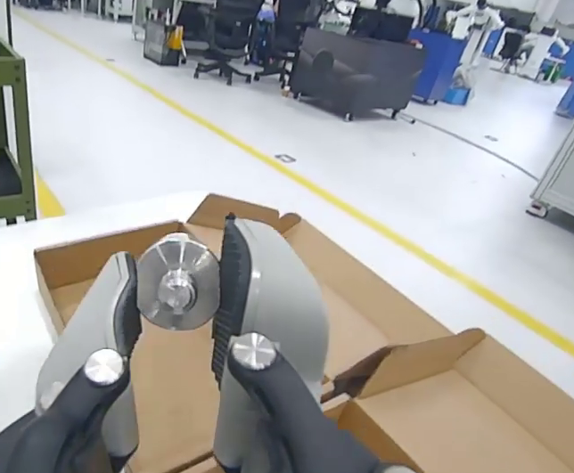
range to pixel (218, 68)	414 cm.
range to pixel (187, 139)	259 cm.
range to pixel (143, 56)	419 cm.
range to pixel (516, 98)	582 cm.
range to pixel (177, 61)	411 cm.
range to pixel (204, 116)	302 cm.
